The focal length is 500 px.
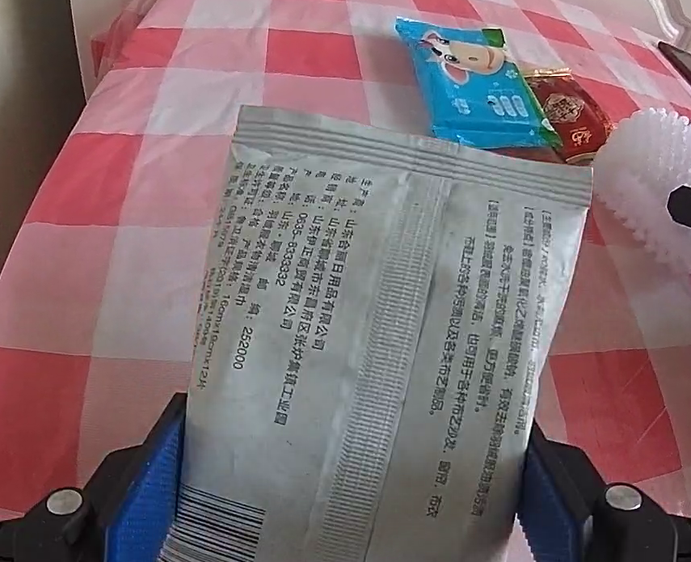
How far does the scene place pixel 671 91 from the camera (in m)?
0.362

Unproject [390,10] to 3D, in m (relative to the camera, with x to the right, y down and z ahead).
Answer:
(0.034, -0.203, 0.333)

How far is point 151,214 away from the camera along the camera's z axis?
191 mm

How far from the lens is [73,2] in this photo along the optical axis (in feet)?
1.376

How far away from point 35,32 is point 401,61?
516mm

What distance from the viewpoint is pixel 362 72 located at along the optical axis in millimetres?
273

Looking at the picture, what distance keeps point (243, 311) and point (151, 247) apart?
0.092m

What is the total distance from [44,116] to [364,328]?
2.226 ft

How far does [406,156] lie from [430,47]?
7.49 inches

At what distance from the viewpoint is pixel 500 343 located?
0.325 ft

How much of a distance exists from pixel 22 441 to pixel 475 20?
0.401 meters

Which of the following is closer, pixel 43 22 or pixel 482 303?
pixel 482 303

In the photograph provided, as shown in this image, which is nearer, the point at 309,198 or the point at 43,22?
the point at 309,198

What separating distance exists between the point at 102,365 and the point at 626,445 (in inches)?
7.64

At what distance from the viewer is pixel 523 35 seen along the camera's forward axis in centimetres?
35.1

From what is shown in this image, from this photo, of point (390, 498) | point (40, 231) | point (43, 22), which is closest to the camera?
point (390, 498)

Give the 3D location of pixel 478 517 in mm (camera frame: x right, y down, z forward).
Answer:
(27, 49, 91)

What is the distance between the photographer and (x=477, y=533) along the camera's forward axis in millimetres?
91

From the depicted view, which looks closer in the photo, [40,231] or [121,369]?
[121,369]

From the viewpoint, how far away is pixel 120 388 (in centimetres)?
14.9

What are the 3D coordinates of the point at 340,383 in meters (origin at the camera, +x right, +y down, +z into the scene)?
(-0.001, 0.021, 0.101)

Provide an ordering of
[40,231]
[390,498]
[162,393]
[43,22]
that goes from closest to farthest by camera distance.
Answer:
1. [390,498]
2. [162,393]
3. [40,231]
4. [43,22]

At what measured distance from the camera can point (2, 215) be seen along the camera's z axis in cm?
50.2
